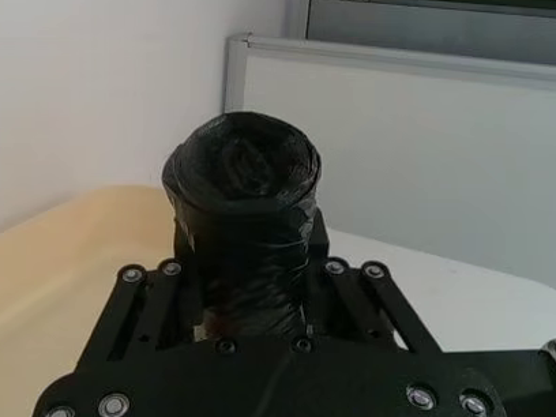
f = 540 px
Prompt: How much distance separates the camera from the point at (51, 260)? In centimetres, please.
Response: 53.1 centimetres, roughly.

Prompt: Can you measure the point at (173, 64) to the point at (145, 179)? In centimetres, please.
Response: Around 16.2 centimetres.

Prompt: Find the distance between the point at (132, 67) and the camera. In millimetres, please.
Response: Somewhere near 632 millimetres.

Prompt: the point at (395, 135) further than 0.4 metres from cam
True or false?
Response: true

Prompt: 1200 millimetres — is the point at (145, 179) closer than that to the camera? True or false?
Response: true

